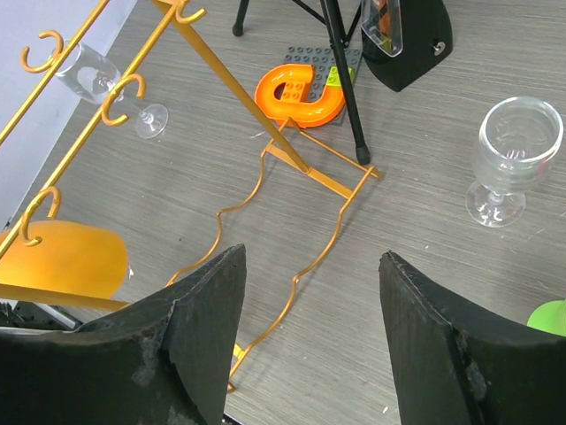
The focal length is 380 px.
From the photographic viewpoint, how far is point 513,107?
0.298 meters

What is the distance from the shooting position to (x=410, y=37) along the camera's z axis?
0.468 metres

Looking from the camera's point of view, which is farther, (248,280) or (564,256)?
(248,280)

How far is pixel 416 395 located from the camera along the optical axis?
9.0cm

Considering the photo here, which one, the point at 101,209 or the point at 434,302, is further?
the point at 101,209

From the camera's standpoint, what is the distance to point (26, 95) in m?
0.790

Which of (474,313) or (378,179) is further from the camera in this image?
(378,179)

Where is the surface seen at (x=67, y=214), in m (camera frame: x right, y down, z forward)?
(-0.382, 0.004, 0.714)

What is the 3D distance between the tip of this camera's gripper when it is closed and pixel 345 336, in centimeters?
34.9

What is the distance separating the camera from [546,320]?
383 mm

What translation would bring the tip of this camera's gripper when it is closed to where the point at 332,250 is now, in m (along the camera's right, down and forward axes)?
(0.055, 0.032, 0.355)

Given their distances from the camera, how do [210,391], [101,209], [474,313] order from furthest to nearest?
[101,209]
[210,391]
[474,313]

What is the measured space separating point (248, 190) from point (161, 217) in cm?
15.6

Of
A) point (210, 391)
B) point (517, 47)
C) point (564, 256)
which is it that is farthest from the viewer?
point (517, 47)

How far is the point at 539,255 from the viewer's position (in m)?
0.407

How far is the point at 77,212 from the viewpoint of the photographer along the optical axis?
2.314 feet

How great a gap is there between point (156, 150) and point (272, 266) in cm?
31.1

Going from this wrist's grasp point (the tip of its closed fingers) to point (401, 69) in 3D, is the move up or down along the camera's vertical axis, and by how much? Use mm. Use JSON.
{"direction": "up", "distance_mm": 211}

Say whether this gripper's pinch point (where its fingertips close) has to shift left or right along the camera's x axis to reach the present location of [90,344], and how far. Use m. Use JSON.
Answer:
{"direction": "left", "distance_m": 0.035}

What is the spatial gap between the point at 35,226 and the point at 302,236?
299mm

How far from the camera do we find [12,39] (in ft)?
2.441

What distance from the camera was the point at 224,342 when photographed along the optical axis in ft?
0.388

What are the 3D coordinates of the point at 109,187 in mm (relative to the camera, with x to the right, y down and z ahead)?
(-301, -44, 695)

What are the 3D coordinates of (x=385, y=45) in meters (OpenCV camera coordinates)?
(0.134, -0.217, 0.487)

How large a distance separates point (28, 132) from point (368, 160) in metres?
0.703

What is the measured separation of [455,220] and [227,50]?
0.492 metres

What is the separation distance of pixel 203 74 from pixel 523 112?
544mm
